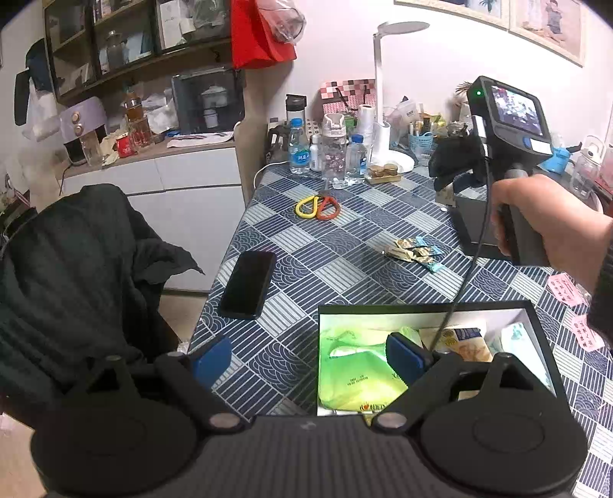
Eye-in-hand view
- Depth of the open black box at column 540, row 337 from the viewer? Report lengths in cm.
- 28.4 cm
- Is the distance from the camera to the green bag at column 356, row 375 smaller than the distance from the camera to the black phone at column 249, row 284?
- Yep
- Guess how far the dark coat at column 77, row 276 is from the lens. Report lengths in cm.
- 36.0 cm
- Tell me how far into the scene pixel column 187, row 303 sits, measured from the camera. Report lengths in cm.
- 137.5 cm
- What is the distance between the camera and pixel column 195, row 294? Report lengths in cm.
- 135.8 cm
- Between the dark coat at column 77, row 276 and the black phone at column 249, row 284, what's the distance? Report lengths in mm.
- 316 mm
